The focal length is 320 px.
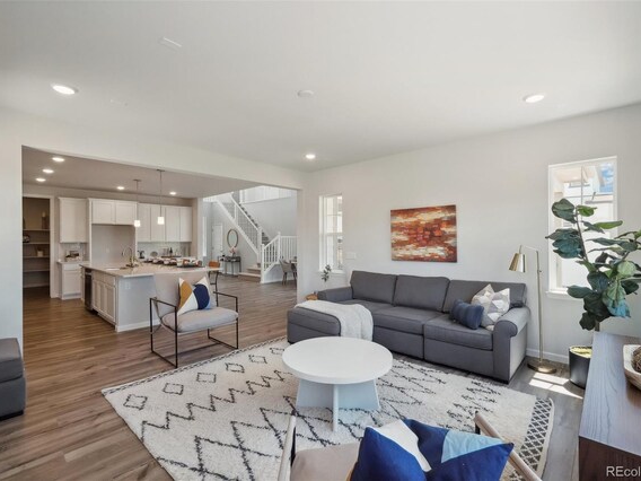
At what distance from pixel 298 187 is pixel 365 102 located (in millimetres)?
3156

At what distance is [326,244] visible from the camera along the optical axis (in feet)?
20.0

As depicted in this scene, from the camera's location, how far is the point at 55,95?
286 centimetres

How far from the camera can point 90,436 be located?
2.27 m

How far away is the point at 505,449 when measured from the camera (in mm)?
825

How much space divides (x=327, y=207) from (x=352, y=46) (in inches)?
156

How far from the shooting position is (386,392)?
2.89 metres

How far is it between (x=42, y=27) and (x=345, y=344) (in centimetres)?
306

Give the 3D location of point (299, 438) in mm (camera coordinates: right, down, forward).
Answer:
(-142, 1354, 2212)

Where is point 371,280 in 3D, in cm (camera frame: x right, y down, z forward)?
(77, 60, 487)

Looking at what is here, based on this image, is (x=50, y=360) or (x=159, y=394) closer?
(x=159, y=394)

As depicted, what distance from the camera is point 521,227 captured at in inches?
151

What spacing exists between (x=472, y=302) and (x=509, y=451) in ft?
10.2

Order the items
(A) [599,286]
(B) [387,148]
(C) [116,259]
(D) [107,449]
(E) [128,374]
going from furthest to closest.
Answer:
(C) [116,259], (B) [387,148], (E) [128,374], (A) [599,286], (D) [107,449]

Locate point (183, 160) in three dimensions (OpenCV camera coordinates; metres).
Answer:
(-1.86, -1.08, 4.37)

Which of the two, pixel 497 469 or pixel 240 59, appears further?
pixel 240 59

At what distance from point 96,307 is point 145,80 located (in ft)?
15.7

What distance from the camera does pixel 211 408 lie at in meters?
2.63

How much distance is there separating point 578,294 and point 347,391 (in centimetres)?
221

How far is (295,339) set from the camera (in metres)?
4.08

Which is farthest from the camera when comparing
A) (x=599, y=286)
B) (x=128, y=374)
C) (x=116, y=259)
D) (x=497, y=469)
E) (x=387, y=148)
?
(x=116, y=259)

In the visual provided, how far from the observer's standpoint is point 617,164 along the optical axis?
129 inches

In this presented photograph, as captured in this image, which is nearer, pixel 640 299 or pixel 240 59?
pixel 240 59
